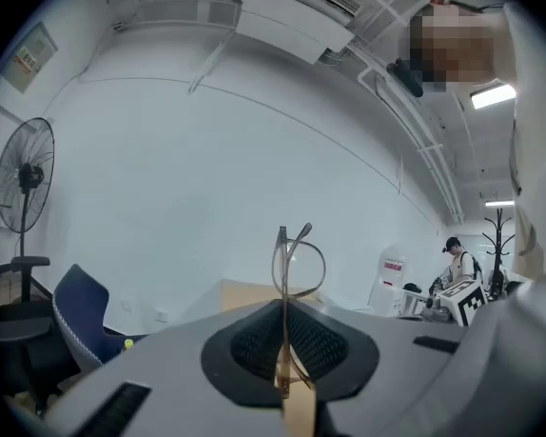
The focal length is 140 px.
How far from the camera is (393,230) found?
4.899 ft

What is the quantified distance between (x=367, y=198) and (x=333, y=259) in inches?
30.28

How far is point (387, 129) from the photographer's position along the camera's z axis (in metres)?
1.640

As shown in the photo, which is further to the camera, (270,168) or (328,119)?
(328,119)

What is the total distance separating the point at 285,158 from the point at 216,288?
1061 mm

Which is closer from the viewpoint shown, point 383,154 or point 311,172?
point 311,172

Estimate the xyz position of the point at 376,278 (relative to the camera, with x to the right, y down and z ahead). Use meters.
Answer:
(1.185, 0.686, 1.345)

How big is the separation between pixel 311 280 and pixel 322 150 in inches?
44.57

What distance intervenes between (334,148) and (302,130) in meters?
0.351

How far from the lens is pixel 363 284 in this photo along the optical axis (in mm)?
1283

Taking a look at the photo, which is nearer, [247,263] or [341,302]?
[341,302]

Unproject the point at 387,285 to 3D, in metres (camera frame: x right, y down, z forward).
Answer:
(1.232, 0.713, 1.192)

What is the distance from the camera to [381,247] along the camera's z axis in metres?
1.399

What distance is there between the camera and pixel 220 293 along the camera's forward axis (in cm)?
68.3

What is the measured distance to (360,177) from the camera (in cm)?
133.0

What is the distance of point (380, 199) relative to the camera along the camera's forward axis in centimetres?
142.6

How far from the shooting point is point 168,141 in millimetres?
812

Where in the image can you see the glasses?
[282,266]
